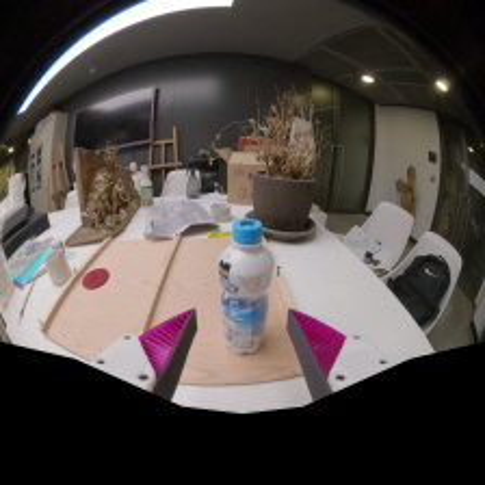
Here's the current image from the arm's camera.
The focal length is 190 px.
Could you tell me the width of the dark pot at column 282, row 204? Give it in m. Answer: 0.190 m
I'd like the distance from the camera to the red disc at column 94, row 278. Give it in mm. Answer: 377 mm
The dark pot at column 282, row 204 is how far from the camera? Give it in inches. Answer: 22.8 in
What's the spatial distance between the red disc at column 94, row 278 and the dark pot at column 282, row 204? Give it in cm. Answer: 59.9 cm
